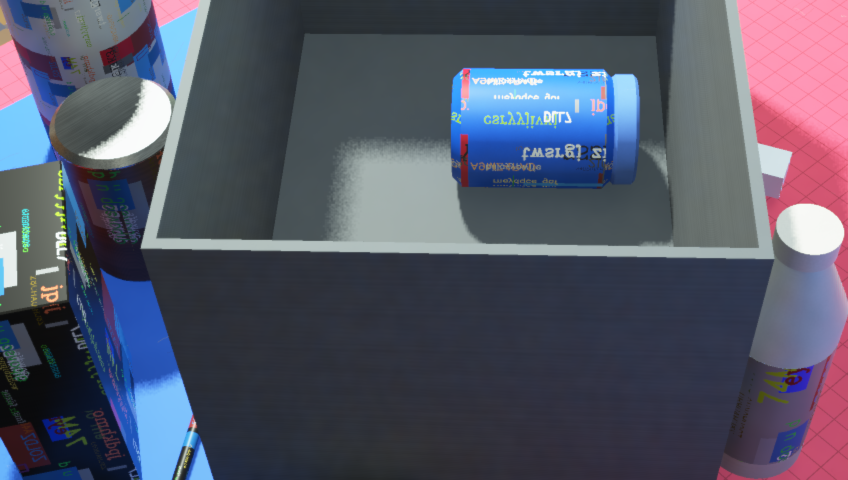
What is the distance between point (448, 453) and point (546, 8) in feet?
1.25

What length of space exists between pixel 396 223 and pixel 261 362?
24.3cm

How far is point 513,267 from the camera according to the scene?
1.831 ft

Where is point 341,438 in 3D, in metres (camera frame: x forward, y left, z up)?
(0.671, 0.041, -0.099)

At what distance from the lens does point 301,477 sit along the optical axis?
27.69 inches

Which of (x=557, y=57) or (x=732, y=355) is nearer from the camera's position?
(x=732, y=355)

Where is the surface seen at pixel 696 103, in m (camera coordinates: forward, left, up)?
(0.739, -0.149, 0.075)

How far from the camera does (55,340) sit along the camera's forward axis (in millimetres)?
627

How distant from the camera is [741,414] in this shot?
0.69m

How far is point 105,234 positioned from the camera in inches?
31.25

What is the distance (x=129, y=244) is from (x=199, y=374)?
0.618ft

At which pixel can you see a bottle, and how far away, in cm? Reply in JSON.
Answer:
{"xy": [789, 345], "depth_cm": 63.5}

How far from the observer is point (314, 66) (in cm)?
94.3

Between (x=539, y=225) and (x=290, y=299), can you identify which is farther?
(x=539, y=225)

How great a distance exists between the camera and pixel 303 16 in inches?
37.51

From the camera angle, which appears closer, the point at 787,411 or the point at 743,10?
the point at 787,411

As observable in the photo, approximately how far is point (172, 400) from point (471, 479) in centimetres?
18.9

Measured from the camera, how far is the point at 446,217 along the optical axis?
33.49 inches
